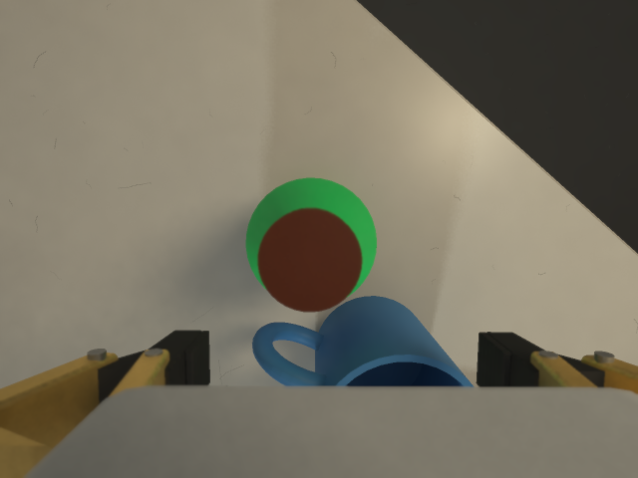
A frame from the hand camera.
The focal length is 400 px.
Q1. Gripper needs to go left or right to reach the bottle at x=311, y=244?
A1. Left

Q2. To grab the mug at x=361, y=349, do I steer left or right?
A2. Right

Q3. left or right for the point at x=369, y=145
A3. Right

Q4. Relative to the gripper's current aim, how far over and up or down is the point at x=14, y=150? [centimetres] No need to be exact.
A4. 19 cm left and 8 cm up

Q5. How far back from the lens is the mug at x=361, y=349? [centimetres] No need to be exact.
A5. 18 cm

